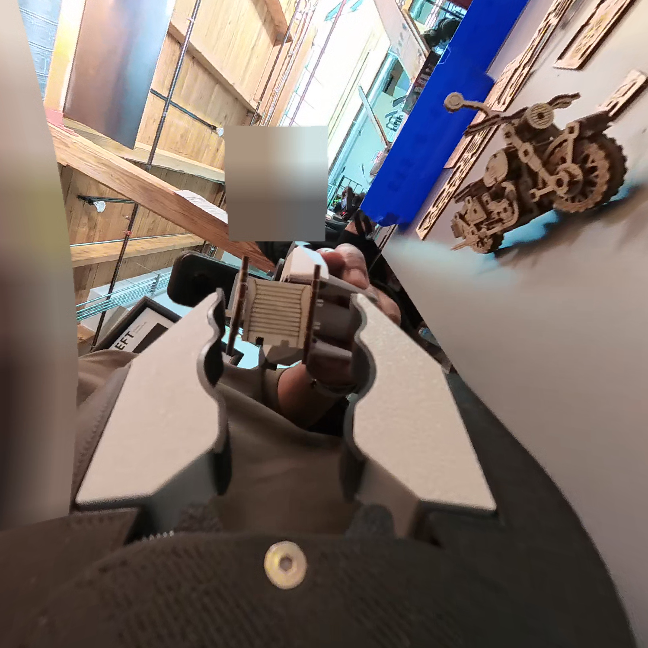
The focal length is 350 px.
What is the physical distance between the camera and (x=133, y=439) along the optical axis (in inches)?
2.70

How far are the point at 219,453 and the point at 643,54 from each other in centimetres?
31.6

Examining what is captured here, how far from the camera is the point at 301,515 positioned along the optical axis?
0.249 m

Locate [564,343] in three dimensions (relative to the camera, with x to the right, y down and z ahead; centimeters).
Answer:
(9.8, 0.8, 15.6)

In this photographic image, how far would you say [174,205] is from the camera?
82.03 inches

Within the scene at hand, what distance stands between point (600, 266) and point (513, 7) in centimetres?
96.5

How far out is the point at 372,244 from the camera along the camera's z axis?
119.2 centimetres

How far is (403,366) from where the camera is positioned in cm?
9.6

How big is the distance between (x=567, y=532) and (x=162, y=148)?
5324 mm

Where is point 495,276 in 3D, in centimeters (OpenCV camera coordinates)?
(11.3, -3.2, 24.8)

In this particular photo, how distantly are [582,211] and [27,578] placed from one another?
235 millimetres

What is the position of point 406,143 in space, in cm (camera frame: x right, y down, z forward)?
(14.5, -32.8, 65.1)

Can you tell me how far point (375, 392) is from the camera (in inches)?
3.41

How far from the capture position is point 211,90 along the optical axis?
15.401 ft

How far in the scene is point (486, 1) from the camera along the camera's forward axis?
2.618 feet

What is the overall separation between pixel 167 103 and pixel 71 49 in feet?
5.224

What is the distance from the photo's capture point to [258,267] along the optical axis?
2.158 metres

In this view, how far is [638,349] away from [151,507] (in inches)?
5.87
